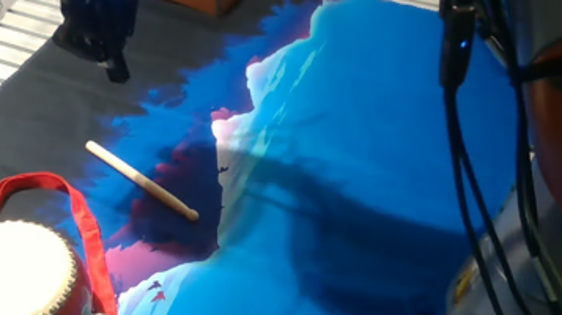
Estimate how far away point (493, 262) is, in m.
0.696
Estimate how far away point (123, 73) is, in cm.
83.3
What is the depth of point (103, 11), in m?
0.759
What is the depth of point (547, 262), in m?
0.657
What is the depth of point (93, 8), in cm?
75.1
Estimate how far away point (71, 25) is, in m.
0.748
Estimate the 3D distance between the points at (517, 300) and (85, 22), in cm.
50.8
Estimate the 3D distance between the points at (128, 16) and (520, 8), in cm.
44.2
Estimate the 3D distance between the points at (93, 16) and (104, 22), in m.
0.015
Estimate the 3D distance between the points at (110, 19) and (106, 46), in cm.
2.9
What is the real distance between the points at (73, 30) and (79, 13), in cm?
1.9
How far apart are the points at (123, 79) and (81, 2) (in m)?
0.111
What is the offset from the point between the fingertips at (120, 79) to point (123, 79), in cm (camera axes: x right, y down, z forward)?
0.5, 0.2, -1.2
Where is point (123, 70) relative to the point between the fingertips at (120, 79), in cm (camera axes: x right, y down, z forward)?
0.5, -0.9, -0.9
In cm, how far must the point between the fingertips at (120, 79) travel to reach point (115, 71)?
2.1
